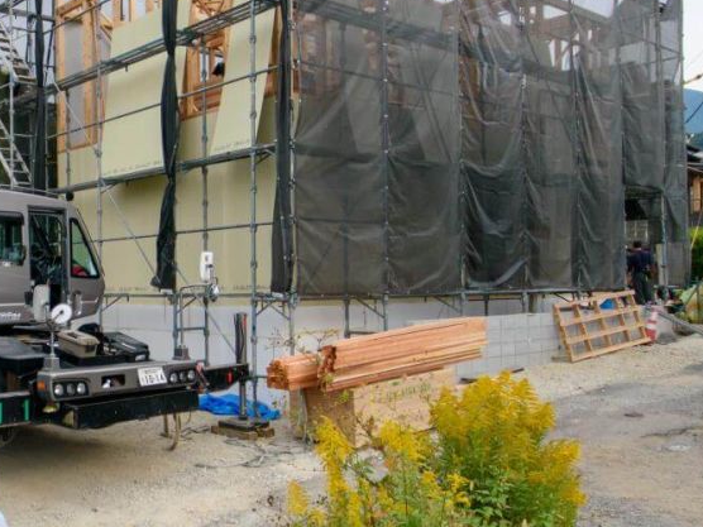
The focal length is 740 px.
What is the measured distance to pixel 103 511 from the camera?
546 cm

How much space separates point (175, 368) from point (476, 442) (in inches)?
120

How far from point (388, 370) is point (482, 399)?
11.2ft

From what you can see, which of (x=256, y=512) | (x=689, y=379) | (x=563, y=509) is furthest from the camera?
(x=689, y=379)

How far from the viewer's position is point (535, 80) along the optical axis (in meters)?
13.3

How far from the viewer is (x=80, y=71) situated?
1316 cm

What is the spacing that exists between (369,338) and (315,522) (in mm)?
3939

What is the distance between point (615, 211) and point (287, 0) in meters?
8.29

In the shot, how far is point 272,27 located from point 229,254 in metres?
3.24

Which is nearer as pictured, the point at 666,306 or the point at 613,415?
the point at 613,415

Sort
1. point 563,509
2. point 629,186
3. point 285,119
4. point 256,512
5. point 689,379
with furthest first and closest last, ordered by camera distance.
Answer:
point 629,186, point 689,379, point 285,119, point 256,512, point 563,509

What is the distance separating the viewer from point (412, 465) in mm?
3574

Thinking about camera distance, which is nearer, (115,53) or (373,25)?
(373,25)

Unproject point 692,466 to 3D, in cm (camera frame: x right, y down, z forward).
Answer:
(293, 180, 699)

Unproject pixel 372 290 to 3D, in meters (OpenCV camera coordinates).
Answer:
(0.23, 0.36, 10.12)

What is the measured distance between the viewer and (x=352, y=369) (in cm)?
724

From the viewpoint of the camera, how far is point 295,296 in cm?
922

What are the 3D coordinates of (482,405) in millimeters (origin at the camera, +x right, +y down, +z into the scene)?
(709, 799, 4298)

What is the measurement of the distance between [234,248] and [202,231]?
1.86ft

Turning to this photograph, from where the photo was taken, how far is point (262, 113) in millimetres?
10241

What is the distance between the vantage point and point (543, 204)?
520 inches

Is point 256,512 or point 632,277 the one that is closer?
point 256,512

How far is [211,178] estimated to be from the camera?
1107 centimetres
